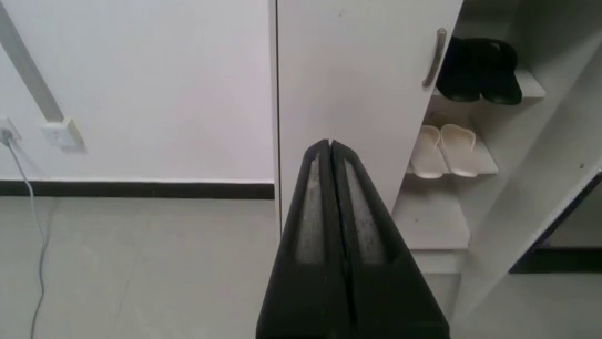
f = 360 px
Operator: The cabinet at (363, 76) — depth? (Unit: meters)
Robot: Maybe 0.551 meters.
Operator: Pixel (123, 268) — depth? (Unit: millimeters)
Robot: Roughly 1028 millimeters from the viewpoint.
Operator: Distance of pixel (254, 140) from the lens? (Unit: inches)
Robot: Looks like 40.5 inches.
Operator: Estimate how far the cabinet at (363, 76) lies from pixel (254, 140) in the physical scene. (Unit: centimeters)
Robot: That's roughly 53.3 centimeters.
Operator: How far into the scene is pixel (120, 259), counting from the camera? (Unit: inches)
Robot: Maybe 41.1 inches.
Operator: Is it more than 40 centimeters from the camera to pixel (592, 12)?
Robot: yes
